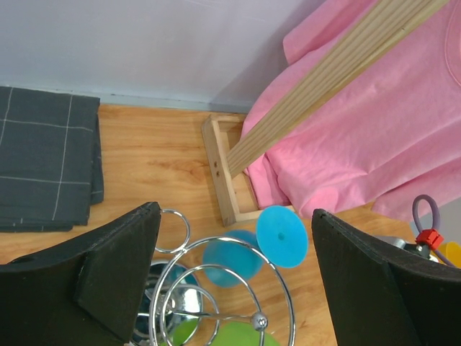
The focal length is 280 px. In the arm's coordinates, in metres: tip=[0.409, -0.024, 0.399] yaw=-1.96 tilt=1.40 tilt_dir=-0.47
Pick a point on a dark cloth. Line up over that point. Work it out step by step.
Dark cloth: pixel (52, 180)
Going straight down, the gripper lands at: (167, 261)
Offset right in the picture ≈ -0.156 m
Offset up in the picture ≈ 0.143 m
Picture right, in the arm's axes = (cos(yaw), sin(yaw)) = (cos(-1.96), sin(-1.96)) = (-0.379, -0.925)
Picture up, in the arm's axes = (-sin(yaw), cos(yaw)) = (0.925, -0.379)
Move = offset right · picture right + offset up · picture up = -0.156 · (-0.379, -0.925) + 0.143 · (0.925, -0.379) = (0.191, 0.090) m
Target = tip + move = (0.409, -0.024) + (0.191, 0.090) = (0.600, 0.066) m
Distance to move = √(0.191² + 0.090²) = 0.211 m
Already lined up (within 0.02 m)? 0.211 ≥ 0.02, so no
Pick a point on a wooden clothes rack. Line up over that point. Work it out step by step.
Wooden clothes rack: pixel (391, 19)
Going straight down, the gripper lands at: (167, 261)
Offset right in the picture ≈ 0.152 m
Offset up in the picture ≈ 0.223 m
Picture right, in the arm's axes = (cos(yaw), sin(yaw)) = (cos(-1.96), sin(-1.96)) = (-0.379, -0.925)
Picture up, in the arm's axes = (-sin(yaw), cos(yaw)) = (0.925, -0.379)
Move = offset right · picture right + offset up · picture up = 0.152 · (-0.379, -0.925) + 0.223 · (0.925, -0.379) = (0.149, -0.225) m
Target = tip + move = (0.409, -0.024) + (0.149, -0.225) = (0.558, -0.249) m
Distance to move = √(0.149² + (-0.225)²) = 0.270 m
Already lined up (within 0.02 m)? 0.270 ≥ 0.02, so no
